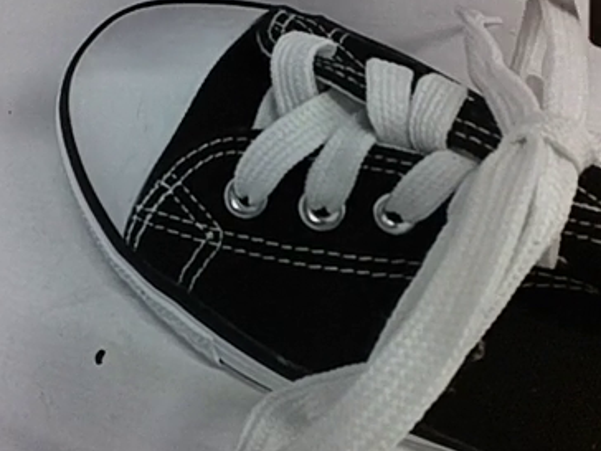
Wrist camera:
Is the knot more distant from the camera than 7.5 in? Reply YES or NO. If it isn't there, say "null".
NO
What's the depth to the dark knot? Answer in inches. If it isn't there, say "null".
null
